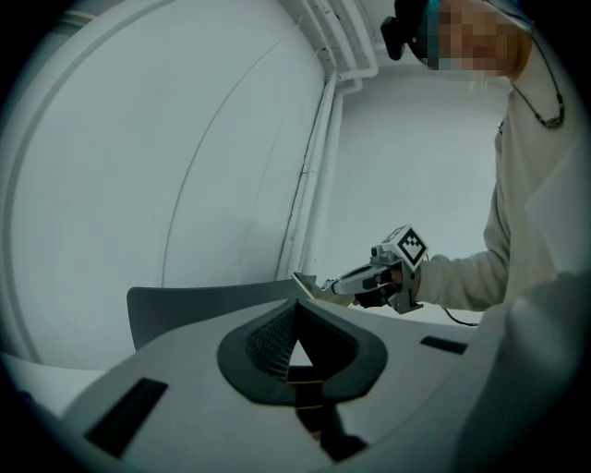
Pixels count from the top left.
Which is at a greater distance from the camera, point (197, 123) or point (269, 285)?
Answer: point (269, 285)
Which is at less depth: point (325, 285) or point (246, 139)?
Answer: point (325, 285)
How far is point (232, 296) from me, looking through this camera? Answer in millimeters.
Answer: approximately 359 millimeters
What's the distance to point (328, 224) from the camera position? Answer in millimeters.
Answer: approximately 1012 millimeters
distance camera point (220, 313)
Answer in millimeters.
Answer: approximately 334 millimeters
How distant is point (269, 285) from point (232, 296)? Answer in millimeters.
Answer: approximately 152 millimeters
